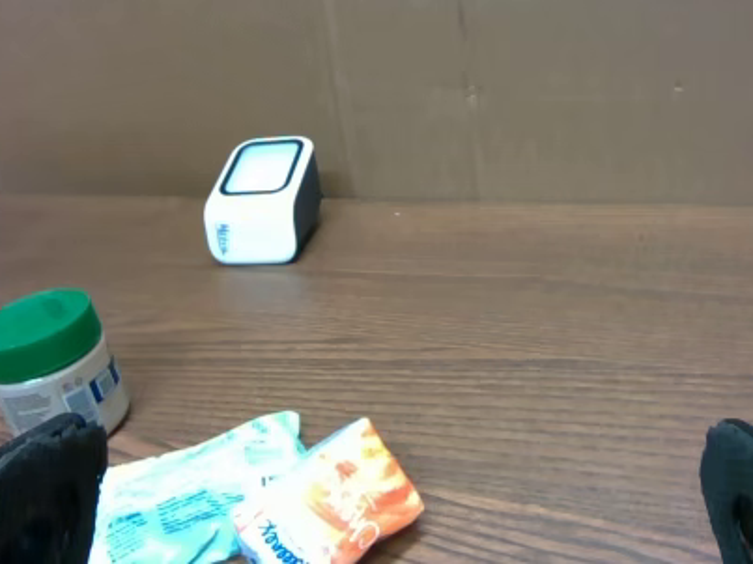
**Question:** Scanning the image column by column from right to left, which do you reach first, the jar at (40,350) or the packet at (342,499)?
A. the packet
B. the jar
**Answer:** A

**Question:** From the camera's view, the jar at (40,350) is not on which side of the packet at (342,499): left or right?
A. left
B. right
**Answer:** B

